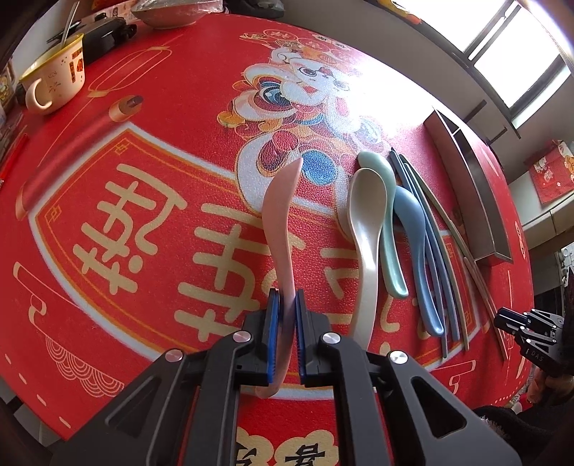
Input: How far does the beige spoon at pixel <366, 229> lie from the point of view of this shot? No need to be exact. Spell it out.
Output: sixteen centimetres
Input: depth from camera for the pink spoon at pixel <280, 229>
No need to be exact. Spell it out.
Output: twelve centimetres
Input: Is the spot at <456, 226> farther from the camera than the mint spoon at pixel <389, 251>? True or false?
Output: true
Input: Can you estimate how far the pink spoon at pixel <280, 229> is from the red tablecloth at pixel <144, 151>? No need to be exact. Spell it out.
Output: thirteen centimetres
